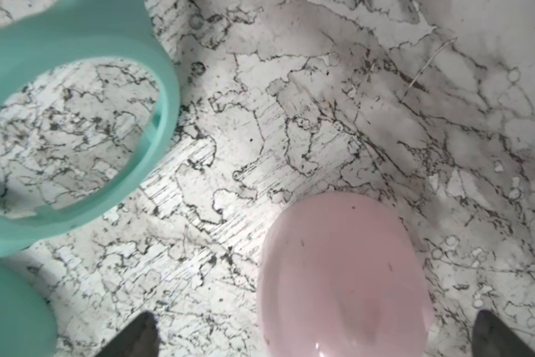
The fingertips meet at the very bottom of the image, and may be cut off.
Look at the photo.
Robot self-check: advance 0.03 meters in gripper direction; still short of the pink bottle at pixel (345, 306)? Return a boolean.

False

To get my fingers lined up with the pink bottle at pixel (345, 306), which way and how far do I move sideways?

Right by 0.008 meters.

